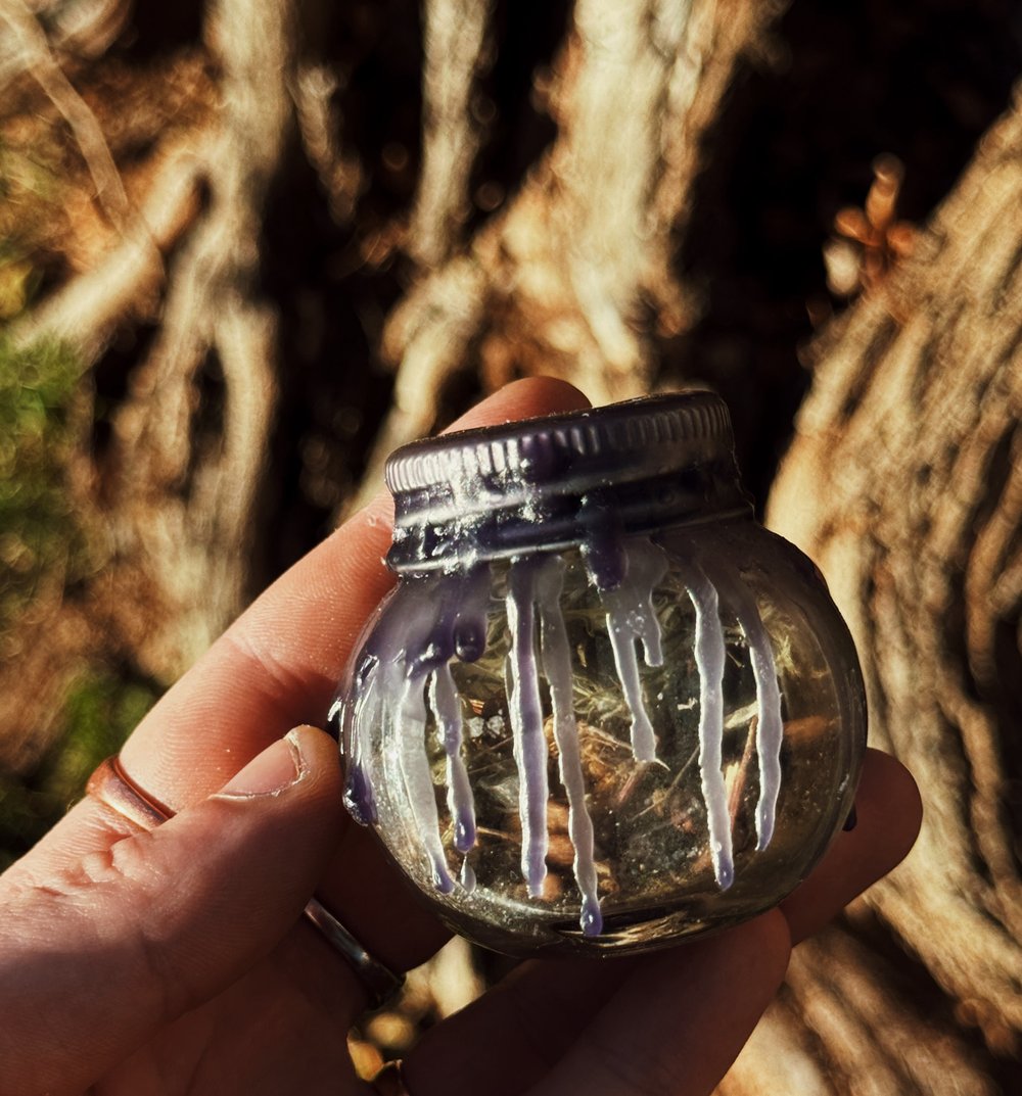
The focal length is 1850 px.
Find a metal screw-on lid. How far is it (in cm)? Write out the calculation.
Pixel: (564, 480)
Endpoints: (396, 510), (732, 447)
Size in the image = sqrt((732 - 396)^2 + (510 - 447)^2) = 342 px
Real size ≈ 4.3 cm
Distance = focal length * real size / size in the image = 1850 * 4.3 / 342 = 23.3 cm
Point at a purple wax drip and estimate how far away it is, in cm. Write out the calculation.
Pixel: (569, 736)
Endpoints: (546, 562), (592, 934)
Size in the image = sqrt((592 - 546)^2 + (934 - 562)^2) = 375 px
Real size ≈ 4.6 cm
Distance = focal length * real size / size in the image = 1850 * 4.6 / 375 = 22.7 cm
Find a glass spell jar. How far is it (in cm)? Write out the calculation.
Pixel: (599, 685)
Endpoints: (551, 418), (647, 944)
Size in the image = sqrt((647 - 551)^2 + (944 - 418)^2) = 535 px
Real size ≈ 6.7 cm
Distance = focal length * real size / size in the image = 1850 * 6.7 / 535 = 23.2 cm
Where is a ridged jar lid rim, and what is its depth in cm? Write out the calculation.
Pixel: (566, 438)
Endpoints: (388, 465), (727, 412)
Size in the image = sqrt((727 - 388)^2 + (465 - 412)^2) = 343 px
Real size ≈ 4.3 cm
Distance = focal length * real size / size in the image = 1850 * 4.3 / 343 = 23.2 cm
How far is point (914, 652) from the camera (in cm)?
31.6
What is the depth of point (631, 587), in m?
0.23
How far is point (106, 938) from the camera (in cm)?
24.7
